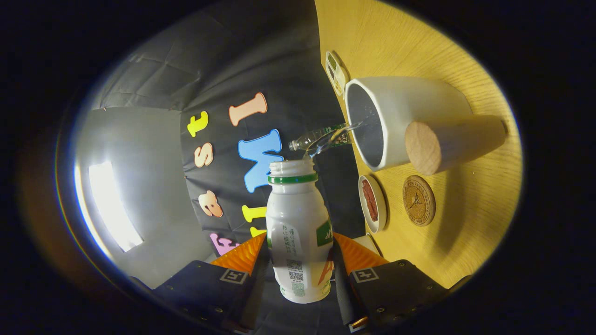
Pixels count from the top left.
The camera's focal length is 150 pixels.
### how far is it the spot at [361, 221] to the spot at [264, 150]
A: 202.0 centimeters B: 68.5 centimeters C: 346.9 centimeters D: 117.6 centimeters
B: 68.5 centimeters

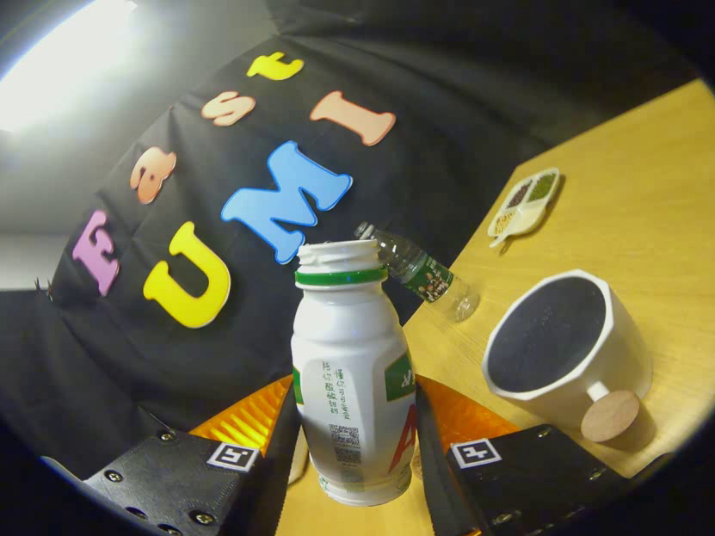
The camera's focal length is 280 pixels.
### how far is it the spot at [368, 234] to the spot at [273, 151]
A: 106.6 centimeters B: 53.6 centimeters
B: 53.6 centimeters

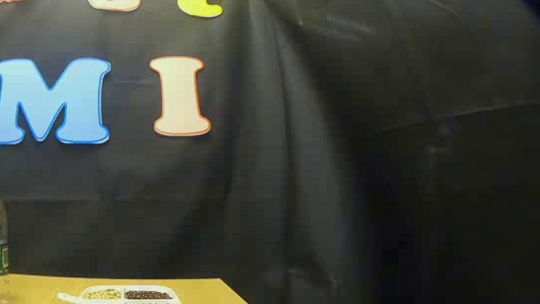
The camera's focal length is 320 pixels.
### how far is it the spot at [77, 0] to the spot at [223, 250]
A: 165.5 centimeters B: 94.9 centimeters C: 288.4 centimeters D: 502.8 centimeters
B: 94.9 centimeters

